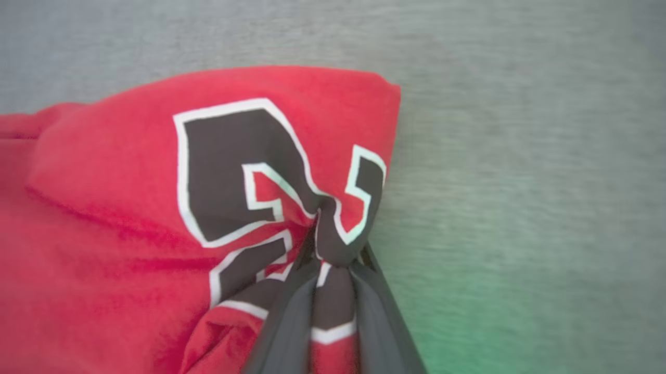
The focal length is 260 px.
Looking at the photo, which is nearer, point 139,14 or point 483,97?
point 483,97

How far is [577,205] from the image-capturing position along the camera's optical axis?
93mm

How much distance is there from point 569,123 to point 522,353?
0.090 m

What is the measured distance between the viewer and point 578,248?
0.091 m

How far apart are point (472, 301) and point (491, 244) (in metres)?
0.023

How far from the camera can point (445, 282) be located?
9.8 cm

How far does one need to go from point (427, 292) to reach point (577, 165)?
0.248ft

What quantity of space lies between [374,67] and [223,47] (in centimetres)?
7.8

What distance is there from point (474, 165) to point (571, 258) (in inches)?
1.94

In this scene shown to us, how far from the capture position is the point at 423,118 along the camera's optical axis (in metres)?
0.106

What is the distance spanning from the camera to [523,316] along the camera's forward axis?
0.302ft

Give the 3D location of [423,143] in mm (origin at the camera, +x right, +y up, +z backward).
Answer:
(37, 25, -105)

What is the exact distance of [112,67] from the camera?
140 millimetres

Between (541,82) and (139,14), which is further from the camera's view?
(139,14)

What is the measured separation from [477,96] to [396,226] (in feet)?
0.207

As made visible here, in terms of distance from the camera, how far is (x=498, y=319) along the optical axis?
9.3 centimetres

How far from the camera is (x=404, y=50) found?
11.2 centimetres

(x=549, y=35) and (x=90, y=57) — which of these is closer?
(x=549, y=35)

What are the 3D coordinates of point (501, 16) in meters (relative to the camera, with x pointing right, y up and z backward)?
(0.074, 0.082, -0.108)

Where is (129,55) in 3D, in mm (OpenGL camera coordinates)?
(-114, 85, -139)

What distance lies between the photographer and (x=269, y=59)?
122 mm
